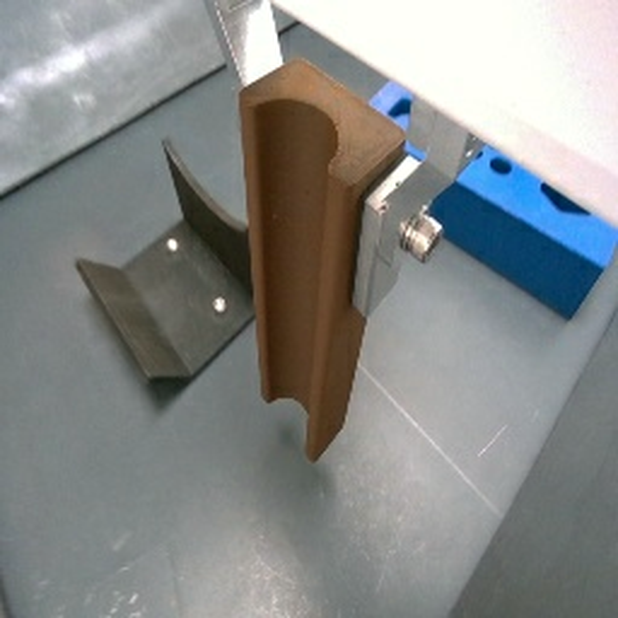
Estimate how far the spot at pixel (595, 240) lies from the spot at pixel (107, 100) in the physical scene. (Unit: centimeters) No need to be exact.
Answer: 51
does the spot at pixel (568, 300) sit further than 40cm away from the lens
Yes or no?
Answer: No
The spot at pixel (107, 100) is how far from the camera in centimeters? No need to be exact.
Answer: 45
Who's farther from the camera here, the spot at pixel (517, 544) or the spot at pixel (462, 430)?
Answer: spot at pixel (462, 430)
